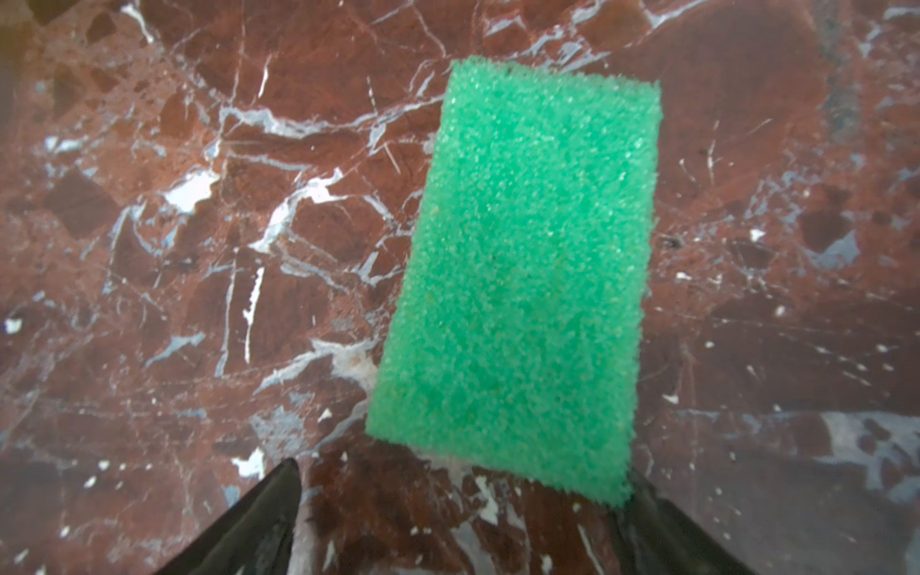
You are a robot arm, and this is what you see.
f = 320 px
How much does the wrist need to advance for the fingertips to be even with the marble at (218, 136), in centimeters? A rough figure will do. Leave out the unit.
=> 8
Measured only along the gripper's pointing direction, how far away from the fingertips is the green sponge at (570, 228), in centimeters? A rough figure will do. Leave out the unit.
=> 3
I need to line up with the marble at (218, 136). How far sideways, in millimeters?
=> left: 96
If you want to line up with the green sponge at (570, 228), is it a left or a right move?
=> right
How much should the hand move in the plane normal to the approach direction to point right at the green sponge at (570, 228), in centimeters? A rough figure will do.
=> right: 4, then up: 6
